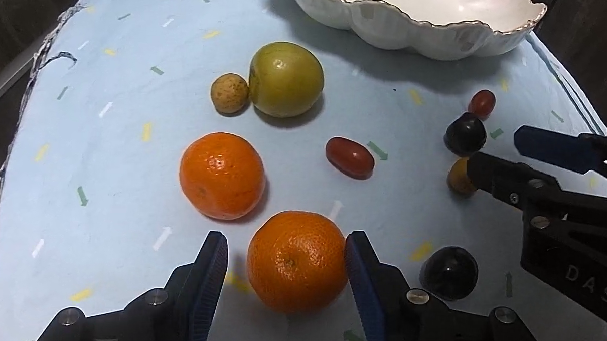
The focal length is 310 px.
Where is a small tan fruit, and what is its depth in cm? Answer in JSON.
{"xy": [229, 93], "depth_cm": 19.0}
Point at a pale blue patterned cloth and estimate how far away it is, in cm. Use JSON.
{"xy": [128, 60], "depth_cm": 23.5}
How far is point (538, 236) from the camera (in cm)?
6.8
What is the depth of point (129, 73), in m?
0.226
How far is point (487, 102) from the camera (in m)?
0.188
